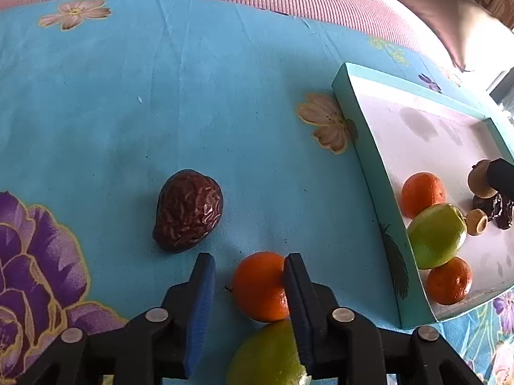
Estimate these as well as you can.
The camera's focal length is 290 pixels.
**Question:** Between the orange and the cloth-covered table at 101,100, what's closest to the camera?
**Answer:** orange

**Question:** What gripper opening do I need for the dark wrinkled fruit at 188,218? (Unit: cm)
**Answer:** 3.4

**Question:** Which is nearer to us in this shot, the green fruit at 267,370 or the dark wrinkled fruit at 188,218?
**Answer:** green fruit

